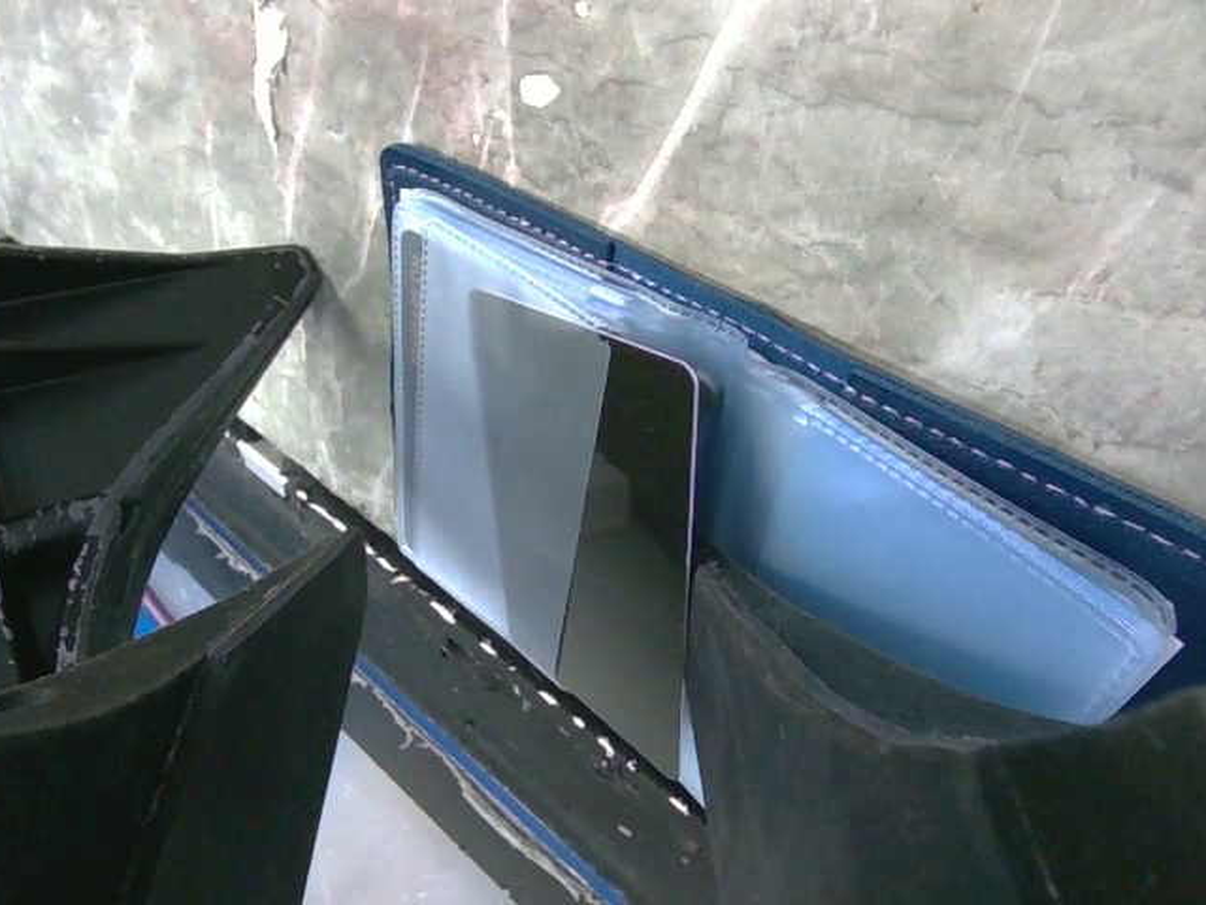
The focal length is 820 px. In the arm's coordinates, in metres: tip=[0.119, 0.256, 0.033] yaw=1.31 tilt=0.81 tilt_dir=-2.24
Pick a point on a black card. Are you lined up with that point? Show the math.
Black card: pixel (620, 547)
Where the gripper would land if lowered straight down: (576, 512)
Offset right in the image ≈ 0.011 m
Offset up in the image ≈ -0.002 m
Image right, in the arm's axes = (cos(yaw), sin(yaw)) = (cos(1.31), sin(1.31)) = (0.258, 0.966)
Image up, in the arm's axes = (-sin(yaw), cos(yaw)) = (-0.966, 0.258)
Move = offset right × image right + offset up × image up = 0.011 × (0.258, 0.966) + (-0.002) × (-0.966, 0.258) = (0.005, 0.010) m
Goal = tip + move = (0.119, 0.256) + (0.005, 0.010) = (0.124, 0.266) m
Distance to move = √(0.005² + 0.010²) = 0.011 m
Lined up (within 0.02 m)? 0.011 < 0.02, so yes
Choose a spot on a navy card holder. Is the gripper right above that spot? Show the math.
Navy card holder: pixel (1054, 511)
Where the gripper would land if lowered straight down: (576, 512)
Offset right in the image ≈ 0.073 m
Offset up in the image ≈ 0.034 m
Image right, in the arm's axes = (cos(yaw), sin(yaw)) = (cos(1.31), sin(1.31)) = (0.258, 0.966)
Image up, in the arm's axes = (-sin(yaw), cos(yaw)) = (-0.966, 0.258)
Move = offset right × image right + offset up × image up = 0.073 × (0.258, 0.966) + 0.034 × (-0.966, 0.258) = (-0.014, 0.079) m
Goal = tip + move = (0.119, 0.256) + (-0.014, 0.079) = (0.105, 0.335) m
Distance to move = √((-0.014)² + 0.079²) = 0.080 m
Lined up (within 0.02 m)? 0.080 ≥ 0.02, so no
